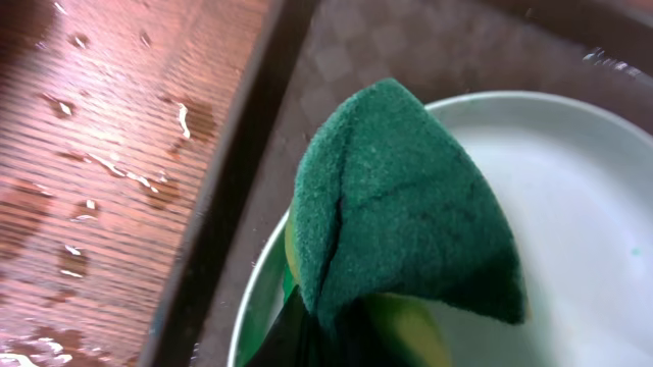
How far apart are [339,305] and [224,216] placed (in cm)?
6.0

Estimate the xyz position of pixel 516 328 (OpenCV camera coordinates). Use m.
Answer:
(0.073, 0.056, 0.126)

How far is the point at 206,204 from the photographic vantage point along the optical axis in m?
0.120

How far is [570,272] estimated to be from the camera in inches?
5.13

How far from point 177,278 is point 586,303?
15.8 centimetres

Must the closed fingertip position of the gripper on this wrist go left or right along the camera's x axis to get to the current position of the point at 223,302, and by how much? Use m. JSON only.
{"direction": "left", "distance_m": 0.036}

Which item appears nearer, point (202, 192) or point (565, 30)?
point (202, 192)

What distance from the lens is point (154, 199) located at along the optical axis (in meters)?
0.118

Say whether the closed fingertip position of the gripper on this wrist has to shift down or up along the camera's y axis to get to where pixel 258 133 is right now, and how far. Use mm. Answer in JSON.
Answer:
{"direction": "up", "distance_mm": 53}

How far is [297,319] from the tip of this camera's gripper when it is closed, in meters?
0.024

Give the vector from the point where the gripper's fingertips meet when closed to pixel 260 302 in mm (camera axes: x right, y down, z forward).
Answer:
(-22, 7, 19)

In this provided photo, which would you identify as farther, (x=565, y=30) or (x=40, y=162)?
(x=565, y=30)

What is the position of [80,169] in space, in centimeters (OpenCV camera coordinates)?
(-8.6, -0.5, 11.4)

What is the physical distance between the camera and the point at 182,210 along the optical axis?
119 mm

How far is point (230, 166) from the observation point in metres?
0.122

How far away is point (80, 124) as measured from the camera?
0.115 metres

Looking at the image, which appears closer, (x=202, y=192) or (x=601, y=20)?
(x=202, y=192)

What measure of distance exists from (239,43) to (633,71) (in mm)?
175

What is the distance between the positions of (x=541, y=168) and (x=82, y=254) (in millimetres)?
173

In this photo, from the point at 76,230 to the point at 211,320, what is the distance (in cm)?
5.6

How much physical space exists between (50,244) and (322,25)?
12.5 centimetres

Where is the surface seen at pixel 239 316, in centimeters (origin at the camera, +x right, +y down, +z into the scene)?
(-3.0, 4.4, 11.1)

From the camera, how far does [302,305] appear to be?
0.081 meters

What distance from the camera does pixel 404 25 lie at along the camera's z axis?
0.444ft

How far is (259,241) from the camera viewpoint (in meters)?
0.121
